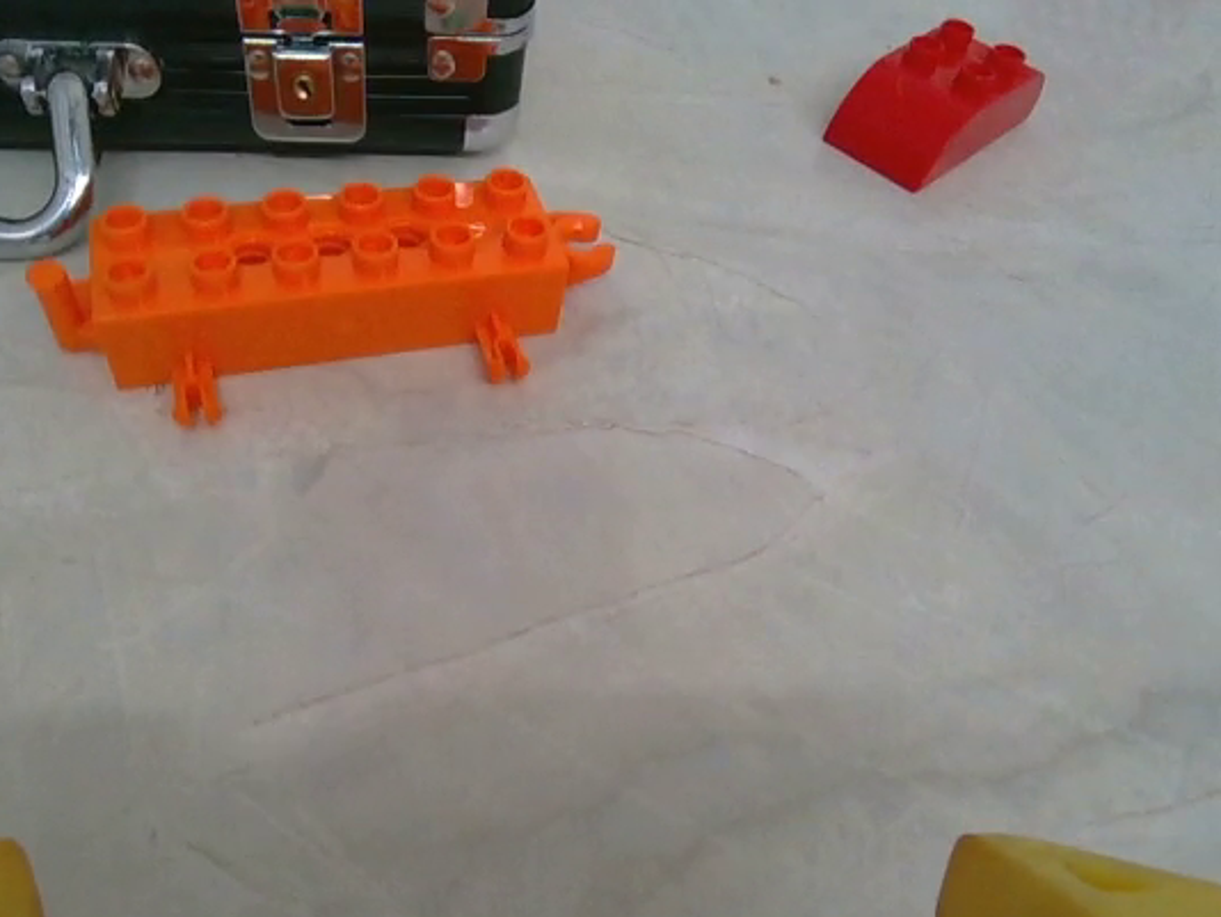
<question>The black case near (152, 69) to the orange brick near (321, 275), how far? No need to be exact.</question>
<answer>7 centimeters</answer>
<question>Find the true width of the red block near (931, 97). No need to be exact.</question>
<answer>4 centimeters</answer>
<question>Compute the depth of the red block near (931, 97) in camera coordinates. No need to be exact.</question>
<answer>24 centimeters</answer>
<question>Longest visible extent of the red block near (931, 97)? No need to be exact.</question>
<answer>6 centimeters</answer>
<question>the depth at the orange brick near (321, 275)? No need to be exact.</question>
<answer>18 centimeters</answer>
